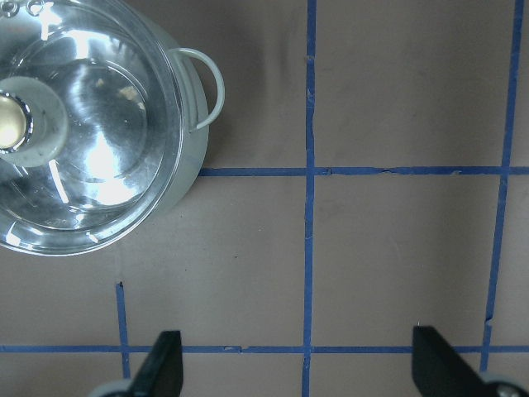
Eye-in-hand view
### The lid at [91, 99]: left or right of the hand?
left

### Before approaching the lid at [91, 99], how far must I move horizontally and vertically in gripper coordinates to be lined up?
left: 18.6cm / up: 13.0cm

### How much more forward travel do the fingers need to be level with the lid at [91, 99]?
23.6cm

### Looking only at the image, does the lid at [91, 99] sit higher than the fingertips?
yes

